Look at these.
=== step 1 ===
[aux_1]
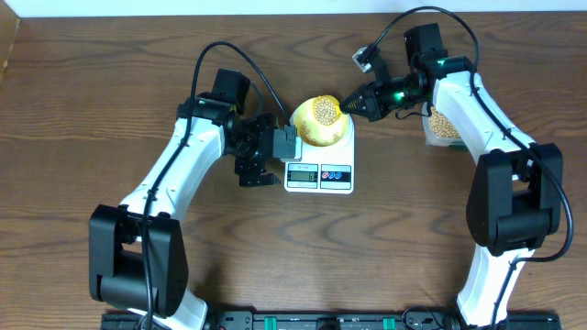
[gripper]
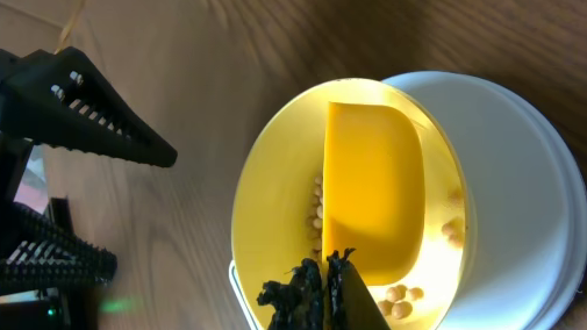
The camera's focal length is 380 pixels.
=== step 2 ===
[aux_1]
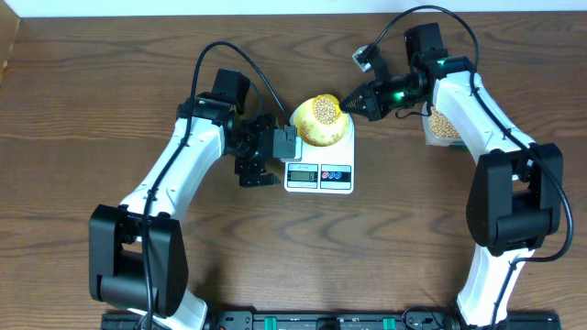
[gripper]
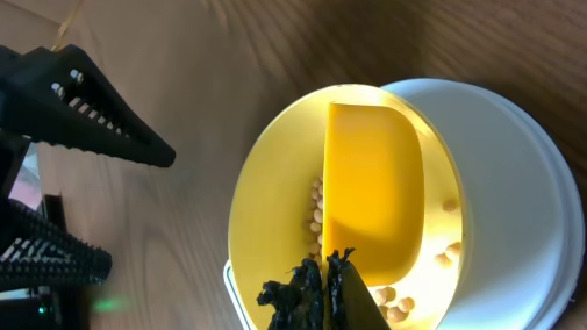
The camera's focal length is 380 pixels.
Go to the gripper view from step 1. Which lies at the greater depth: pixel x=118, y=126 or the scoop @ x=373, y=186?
pixel x=118, y=126

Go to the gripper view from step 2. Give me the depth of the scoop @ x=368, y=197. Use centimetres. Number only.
11.3

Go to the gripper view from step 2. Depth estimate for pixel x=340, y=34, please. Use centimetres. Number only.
28.4

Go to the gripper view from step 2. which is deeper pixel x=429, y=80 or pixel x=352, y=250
pixel x=429, y=80

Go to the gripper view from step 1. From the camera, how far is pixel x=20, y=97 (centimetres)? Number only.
15.5

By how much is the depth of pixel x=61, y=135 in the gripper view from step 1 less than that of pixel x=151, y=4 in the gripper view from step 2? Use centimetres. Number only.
36.2

